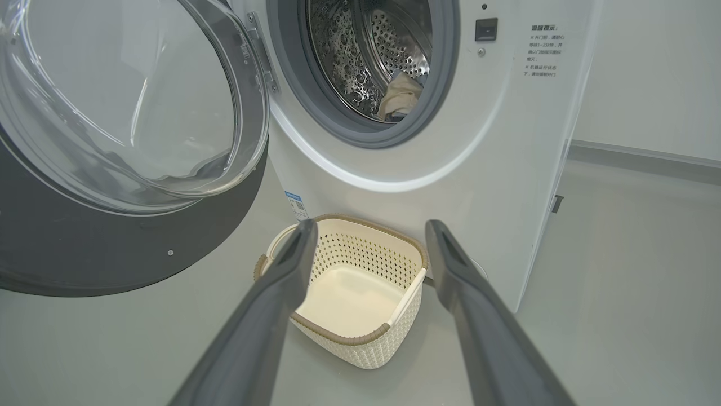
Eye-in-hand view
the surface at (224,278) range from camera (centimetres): 71.7
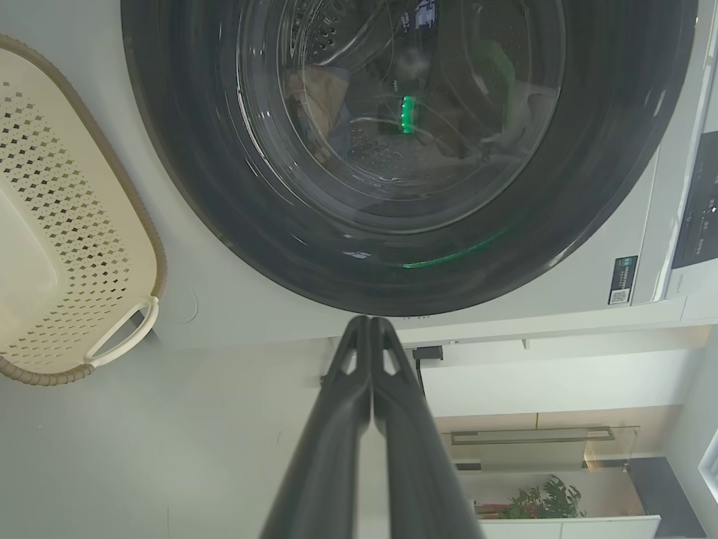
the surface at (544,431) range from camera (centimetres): 361.7
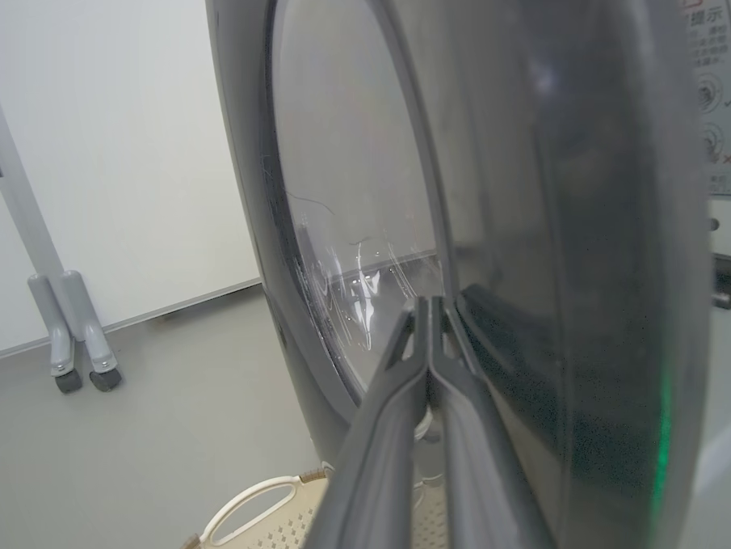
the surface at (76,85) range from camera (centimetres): 108.0
